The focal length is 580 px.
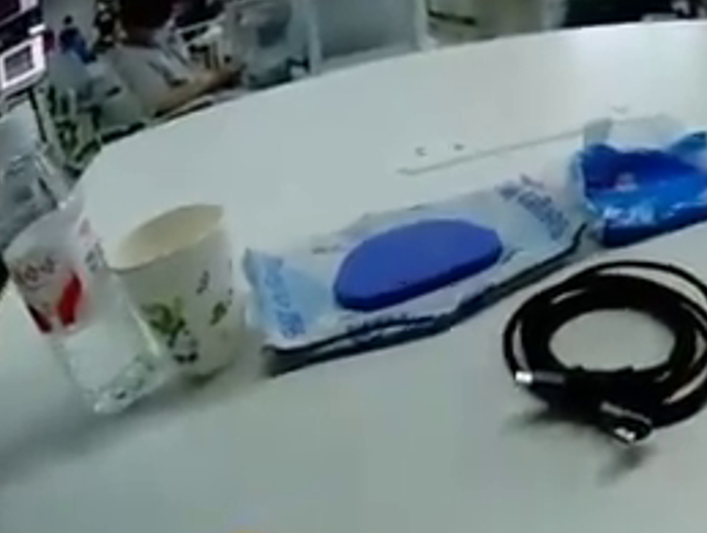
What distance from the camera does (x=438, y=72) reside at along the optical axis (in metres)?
0.875

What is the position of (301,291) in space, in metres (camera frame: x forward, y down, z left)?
(0.371, 0.015, 0.034)

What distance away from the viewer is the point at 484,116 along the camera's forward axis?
2.090 ft

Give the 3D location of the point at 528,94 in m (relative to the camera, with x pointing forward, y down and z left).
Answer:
(0.683, -0.219, -0.209)

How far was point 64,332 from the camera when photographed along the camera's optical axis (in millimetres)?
297

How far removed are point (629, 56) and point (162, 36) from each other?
2.004m

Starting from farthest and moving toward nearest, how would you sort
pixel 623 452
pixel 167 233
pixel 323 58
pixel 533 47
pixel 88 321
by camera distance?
pixel 323 58, pixel 533 47, pixel 167 233, pixel 88 321, pixel 623 452

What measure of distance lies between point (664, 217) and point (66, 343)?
38.3 cm

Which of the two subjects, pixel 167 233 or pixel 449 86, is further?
pixel 449 86

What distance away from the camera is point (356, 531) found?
221 millimetres

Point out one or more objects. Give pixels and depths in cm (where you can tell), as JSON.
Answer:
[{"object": "blue disc", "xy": [413, 263], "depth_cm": 36.1}, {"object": "coiled black cable", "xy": [621, 345]}, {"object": "paper cup", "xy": [186, 285], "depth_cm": 30.4}, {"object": "blue packet", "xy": [659, 173], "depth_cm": 38.3}, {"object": "thin white strip", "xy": [484, 148], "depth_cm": 54.3}]

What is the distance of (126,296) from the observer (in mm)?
307

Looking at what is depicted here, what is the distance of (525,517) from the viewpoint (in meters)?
0.203

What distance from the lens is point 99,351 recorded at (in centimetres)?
31.1

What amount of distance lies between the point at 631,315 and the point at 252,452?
0.213 metres

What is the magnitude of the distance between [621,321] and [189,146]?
2.267 feet

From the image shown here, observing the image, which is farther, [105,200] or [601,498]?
[105,200]

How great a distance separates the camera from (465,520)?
8.30 inches
